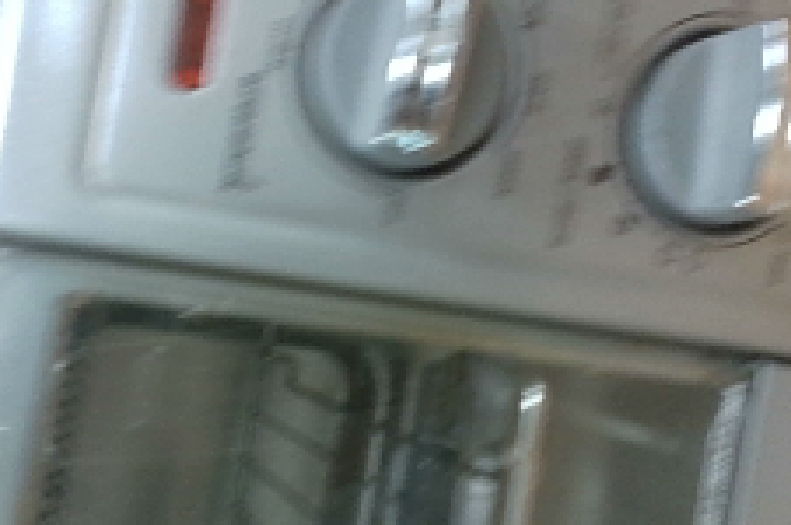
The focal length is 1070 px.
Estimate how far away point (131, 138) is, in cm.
18.7
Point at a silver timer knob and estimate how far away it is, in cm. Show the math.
Pixel: (722, 117)
Endpoints: (726, 29), (726, 229)
Apparent size = 229 - 29 = 200 px
Physical size ~ 3.6 cm
Distance from the camera = focal length * physical size / apparent size = 1070 * 3.6 / 200 = 19.3 cm
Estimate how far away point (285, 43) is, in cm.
18.9
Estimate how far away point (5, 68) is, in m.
0.188
